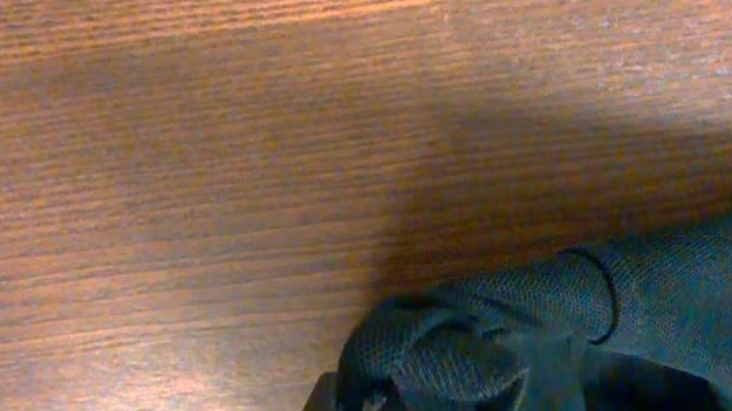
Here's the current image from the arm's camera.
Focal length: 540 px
The distance from the camera to the spot at pixel <221, 249> is 193 millimetres.
The distance from the camera to the spot at pixel <110, 158> is 186 millimetres.
The distance from the camera to the spot at pixel <186, 32> is 182 millimetres.
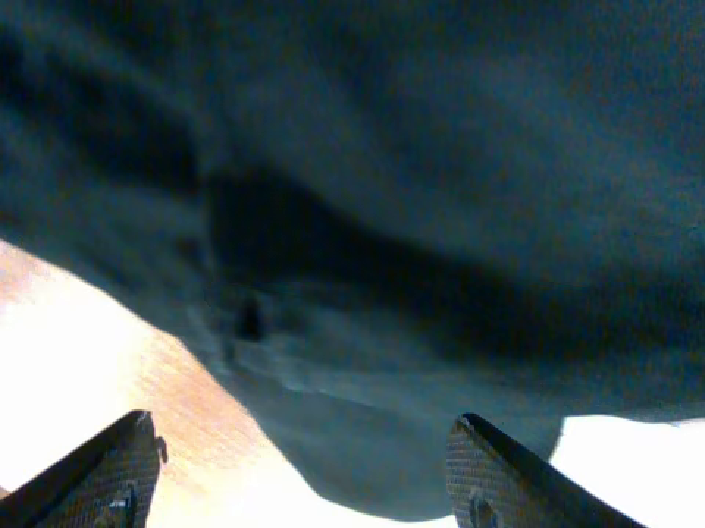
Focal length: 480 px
The distance from the camera to the spot at pixel <172, 226> is 193 millimetres.
The distance from the camera to the spot at pixel <291, 145> is 177 millimetres.
The distance from the camera to the spot at pixel <572, 468> is 199 millimetres.
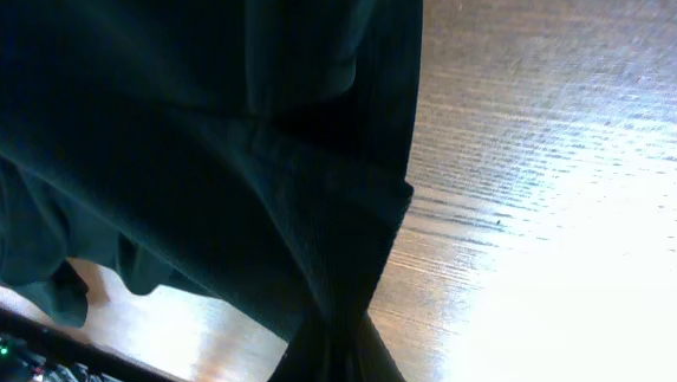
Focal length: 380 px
The distance from the camera to the spot at pixel <568, 285> is 182 millimetres.
The distance from the camera to the spot at pixel <53, 334> is 507 millimetres.
The distance from the camera to the spot at pixel <339, 44> is 140 millimetres.
